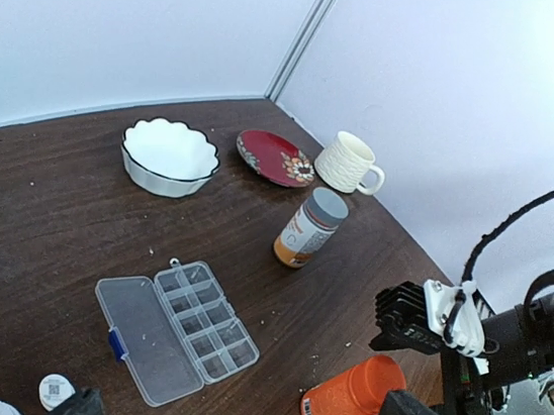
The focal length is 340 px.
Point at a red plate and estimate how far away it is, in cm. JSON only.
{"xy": [265, 150], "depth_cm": 61.9}
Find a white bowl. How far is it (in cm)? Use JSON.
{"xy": [171, 159], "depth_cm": 48.8}
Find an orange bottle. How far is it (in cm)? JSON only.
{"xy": [350, 398], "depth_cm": 26.8}
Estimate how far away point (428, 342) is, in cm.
18.1
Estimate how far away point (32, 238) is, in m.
0.328
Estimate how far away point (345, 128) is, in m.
0.765
